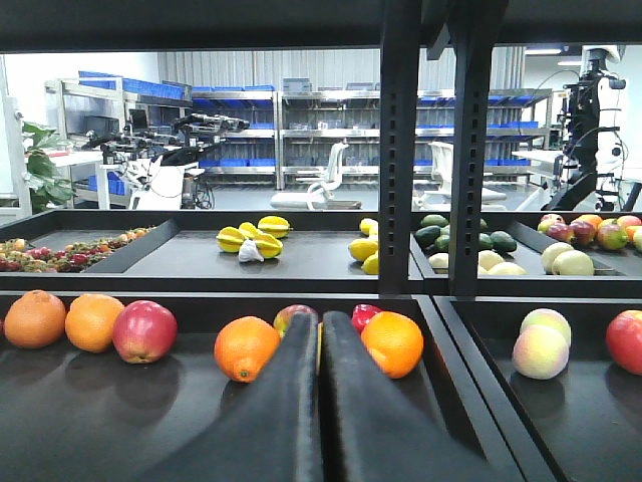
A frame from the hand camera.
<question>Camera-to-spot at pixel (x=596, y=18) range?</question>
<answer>986 mm or so.</answer>
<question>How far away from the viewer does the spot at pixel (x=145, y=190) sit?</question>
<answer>Estimated at 3321 mm.</answer>
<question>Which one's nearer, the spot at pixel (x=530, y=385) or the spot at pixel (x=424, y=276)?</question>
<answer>Pretty sure it's the spot at pixel (x=530, y=385).</answer>
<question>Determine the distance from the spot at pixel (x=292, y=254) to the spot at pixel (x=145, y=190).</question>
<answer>~2281 mm</answer>
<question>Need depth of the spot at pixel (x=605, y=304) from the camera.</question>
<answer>Depth: 828 mm.</answer>
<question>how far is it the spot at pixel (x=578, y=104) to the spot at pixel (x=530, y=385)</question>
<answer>~2001 mm</answer>
